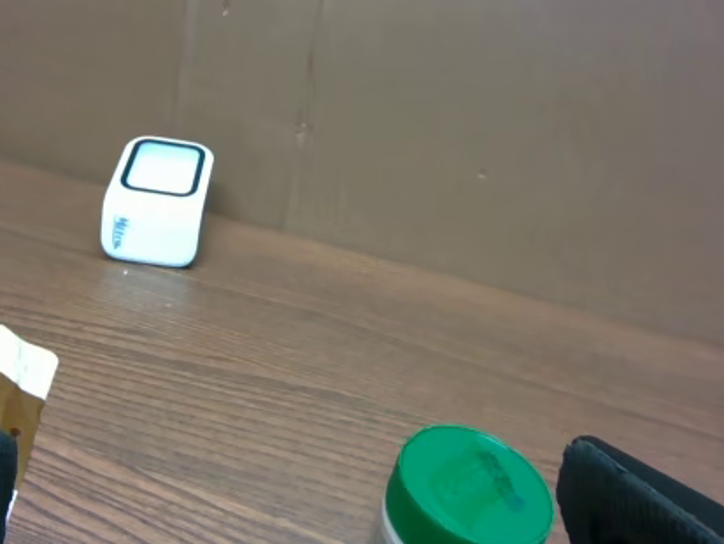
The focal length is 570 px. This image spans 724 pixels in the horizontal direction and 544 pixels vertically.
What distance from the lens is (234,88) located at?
0.597 meters

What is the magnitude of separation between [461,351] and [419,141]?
21.8 centimetres

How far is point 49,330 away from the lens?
15.56 inches

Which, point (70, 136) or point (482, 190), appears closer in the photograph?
point (482, 190)

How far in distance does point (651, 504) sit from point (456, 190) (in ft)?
1.755

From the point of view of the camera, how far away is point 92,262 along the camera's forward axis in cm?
49.2

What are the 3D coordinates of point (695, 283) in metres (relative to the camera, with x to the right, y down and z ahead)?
(0.318, 0.010, 0.591)

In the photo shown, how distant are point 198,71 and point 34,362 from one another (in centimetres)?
37.2

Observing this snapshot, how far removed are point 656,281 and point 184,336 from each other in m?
0.458

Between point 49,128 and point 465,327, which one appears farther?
point 49,128

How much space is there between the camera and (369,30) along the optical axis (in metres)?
0.551

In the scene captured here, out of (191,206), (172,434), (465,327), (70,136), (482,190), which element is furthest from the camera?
(70,136)

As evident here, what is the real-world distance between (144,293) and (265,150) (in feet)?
0.749

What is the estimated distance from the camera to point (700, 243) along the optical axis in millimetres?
576

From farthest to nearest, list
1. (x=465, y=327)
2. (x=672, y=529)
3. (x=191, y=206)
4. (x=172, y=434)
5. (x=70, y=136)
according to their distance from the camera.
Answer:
1. (x=70, y=136)
2. (x=465, y=327)
3. (x=191, y=206)
4. (x=172, y=434)
5. (x=672, y=529)

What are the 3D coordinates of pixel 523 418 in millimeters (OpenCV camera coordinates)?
(116, 107, 438)

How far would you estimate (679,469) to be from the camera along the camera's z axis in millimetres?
430

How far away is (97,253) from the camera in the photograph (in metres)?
0.511

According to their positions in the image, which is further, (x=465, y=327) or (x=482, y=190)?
(x=482, y=190)

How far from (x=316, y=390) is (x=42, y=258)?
0.916 ft

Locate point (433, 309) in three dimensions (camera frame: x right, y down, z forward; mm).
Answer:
(67, 36, 560)

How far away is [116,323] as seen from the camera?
422mm

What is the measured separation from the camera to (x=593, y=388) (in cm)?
49.9
